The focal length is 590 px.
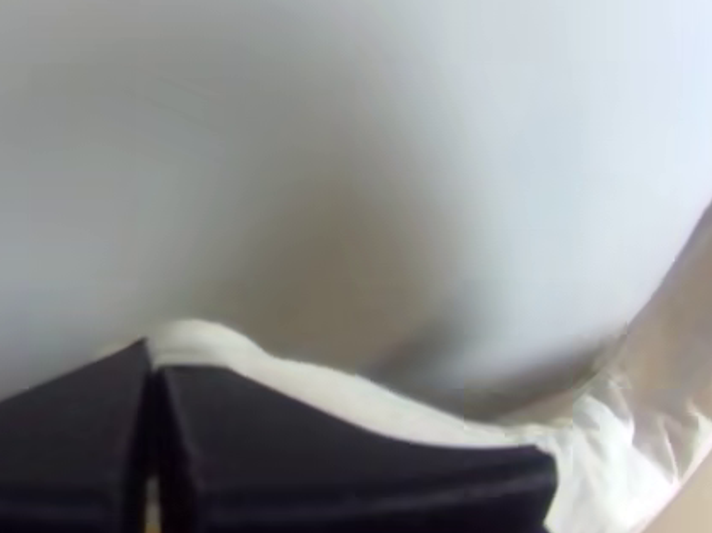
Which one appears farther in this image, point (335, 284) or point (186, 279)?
point (335, 284)

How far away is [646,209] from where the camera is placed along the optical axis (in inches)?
28.29

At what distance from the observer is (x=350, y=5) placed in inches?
16.76

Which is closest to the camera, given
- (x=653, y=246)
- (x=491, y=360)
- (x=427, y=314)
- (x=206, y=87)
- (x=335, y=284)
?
(x=206, y=87)

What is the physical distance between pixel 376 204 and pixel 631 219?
0.403 meters

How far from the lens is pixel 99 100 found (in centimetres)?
36.7

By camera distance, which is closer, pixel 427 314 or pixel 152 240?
pixel 152 240

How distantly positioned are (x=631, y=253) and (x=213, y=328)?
56.3cm

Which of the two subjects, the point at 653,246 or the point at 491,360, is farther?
the point at 653,246

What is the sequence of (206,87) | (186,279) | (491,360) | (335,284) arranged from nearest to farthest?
1. (206,87)
2. (186,279)
3. (335,284)
4. (491,360)

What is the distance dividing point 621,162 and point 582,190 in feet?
0.254

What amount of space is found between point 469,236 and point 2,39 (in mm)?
447

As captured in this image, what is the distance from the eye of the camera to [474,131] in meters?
0.529

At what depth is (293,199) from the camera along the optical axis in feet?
1.533

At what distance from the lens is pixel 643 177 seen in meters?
0.690

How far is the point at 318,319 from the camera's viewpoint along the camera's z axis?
1.739ft

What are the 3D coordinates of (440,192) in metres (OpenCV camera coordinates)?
(0.080, -0.065, 0.535)

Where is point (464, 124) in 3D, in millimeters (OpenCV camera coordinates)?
(104, -123, 520)

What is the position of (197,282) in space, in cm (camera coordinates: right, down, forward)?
(-12.6, 1.3, 45.9)

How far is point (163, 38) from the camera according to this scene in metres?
0.370

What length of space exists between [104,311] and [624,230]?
0.621m

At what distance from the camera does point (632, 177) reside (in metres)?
0.677

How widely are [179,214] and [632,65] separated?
0.539m
